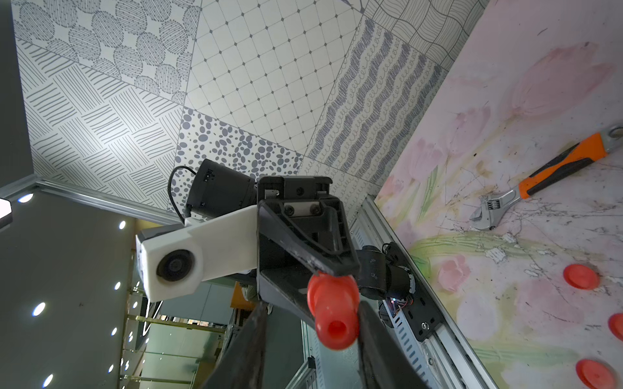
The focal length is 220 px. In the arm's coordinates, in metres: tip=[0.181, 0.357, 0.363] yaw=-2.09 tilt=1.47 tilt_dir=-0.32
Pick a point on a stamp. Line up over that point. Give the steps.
Stamp: pixel (332, 313)
Spot straight below the gripper: (313, 315)
Offset right in the image: about 0.010 m
Offset up in the image: about -0.003 m
Image right, in the arm's axes = (cos(yaw), sin(yaw)) = (cos(-2.09), sin(-2.09)) = (-0.496, -0.868)
Image up, in the arm's axes = (-sin(yaw), cos(yaw)) = (0.868, -0.496)
Move = offset right * image right + offset up * image up = 0.010 * (-0.496, -0.868) + (-0.003) * (0.868, -0.496) = (-0.008, -0.007) m
Goal = tip + move = (0.181, 0.357) + (-0.008, -0.007) = (0.173, 0.350) m
Distance to move = sqrt((-0.008)^2 + (-0.007)^2) = 0.011 m
Already lined up (within 0.02 m)? 0.011 < 0.02, so yes
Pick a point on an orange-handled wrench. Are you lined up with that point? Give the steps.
Orange-handled wrench: pixel (539, 178)
Spot straight below the gripper: (313, 315)
Offset right in the image: about 0.070 m
Offset up in the image: about 0.209 m
Image right, in the arm's axes = (cos(yaw), sin(yaw)) = (cos(-2.09), sin(-2.09)) = (-0.496, -0.868)
Image up, in the arm's axes = (-sin(yaw), cos(yaw)) = (0.868, -0.496)
Move = offset right * image right + offset up * image up = 0.070 * (-0.496, -0.868) + 0.209 * (0.868, -0.496) = (0.147, -0.164) m
Goal = tip + move = (0.181, 0.357) + (0.147, -0.164) = (0.328, 0.193) m
Distance to move = sqrt(0.147^2 + (-0.164)^2) = 0.220 m
Lined up (within 0.02 m)? 0.220 >= 0.02, so no
